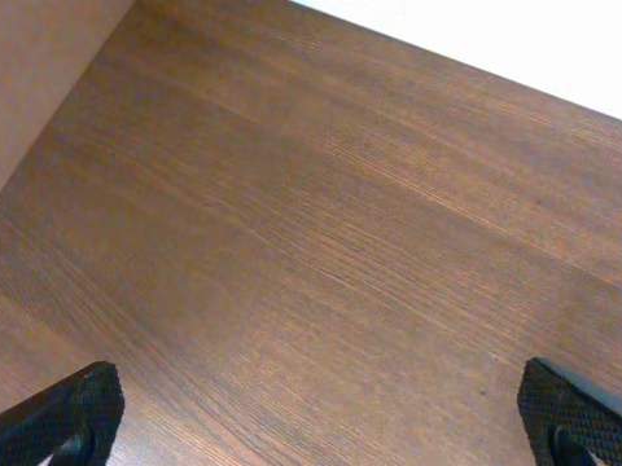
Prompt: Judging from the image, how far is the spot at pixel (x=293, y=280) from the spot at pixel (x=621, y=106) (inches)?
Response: roughly 13.4 in

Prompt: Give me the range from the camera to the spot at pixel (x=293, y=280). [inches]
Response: roughly 15.4 in

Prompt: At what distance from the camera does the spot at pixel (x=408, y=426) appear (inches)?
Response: roughly 13.5 in

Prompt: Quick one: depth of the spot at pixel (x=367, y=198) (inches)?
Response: roughly 15.7 in

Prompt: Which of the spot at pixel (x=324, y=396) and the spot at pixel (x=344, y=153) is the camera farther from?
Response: the spot at pixel (x=344, y=153)

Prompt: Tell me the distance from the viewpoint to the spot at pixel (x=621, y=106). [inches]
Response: roughly 14.6 in

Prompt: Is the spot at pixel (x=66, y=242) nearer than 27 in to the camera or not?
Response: yes

